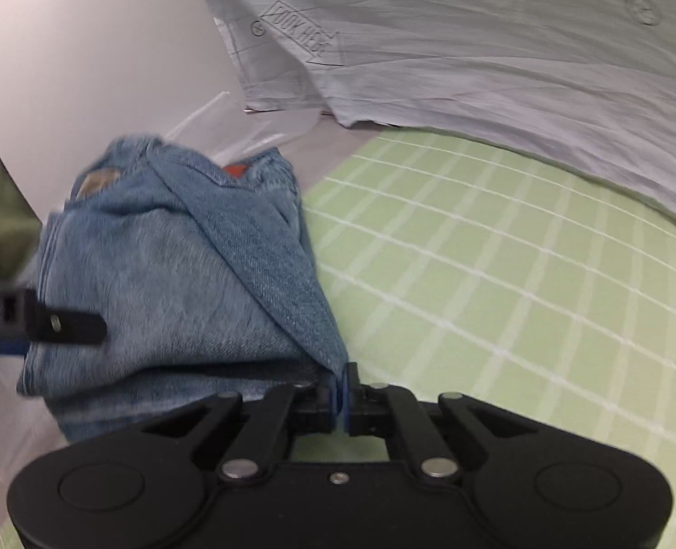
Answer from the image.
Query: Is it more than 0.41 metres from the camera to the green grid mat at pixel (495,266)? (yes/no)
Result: No.
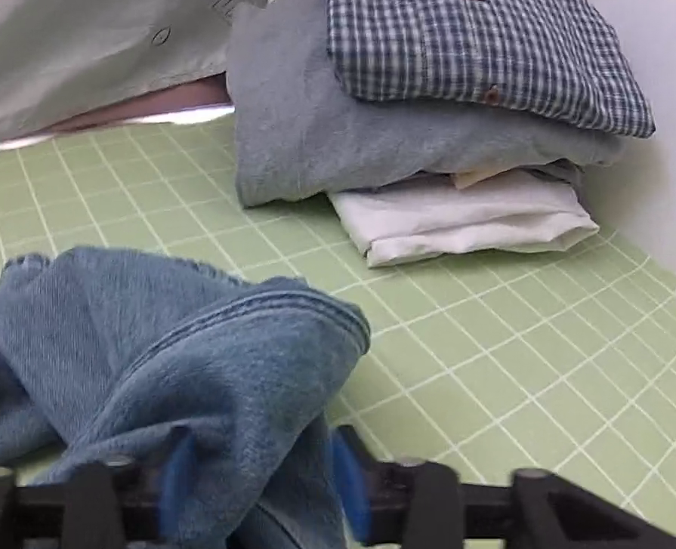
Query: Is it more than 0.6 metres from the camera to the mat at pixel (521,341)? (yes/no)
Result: No.
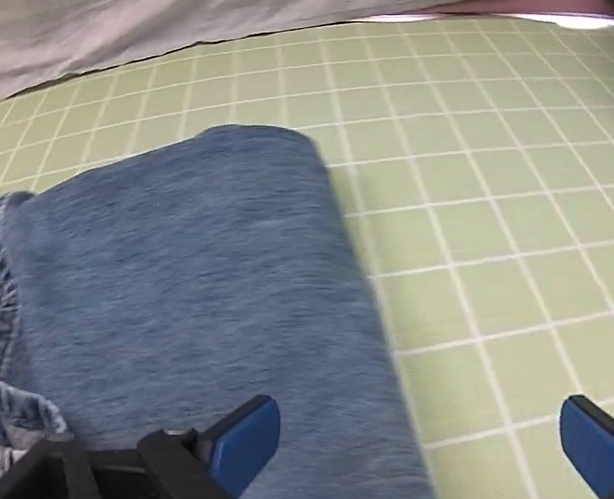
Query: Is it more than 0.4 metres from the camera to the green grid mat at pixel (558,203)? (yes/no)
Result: No.
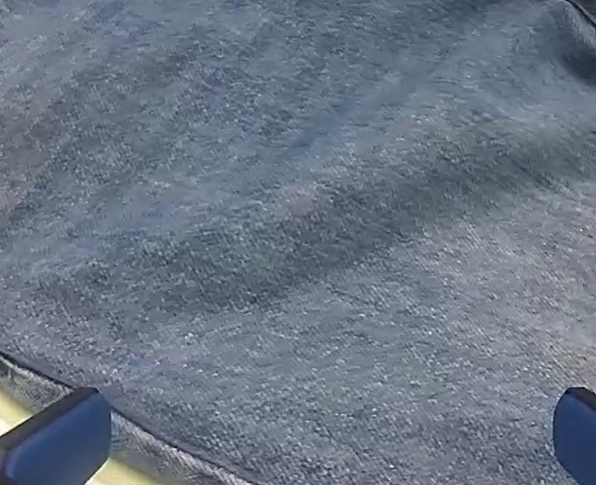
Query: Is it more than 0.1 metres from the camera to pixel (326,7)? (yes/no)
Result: Yes.
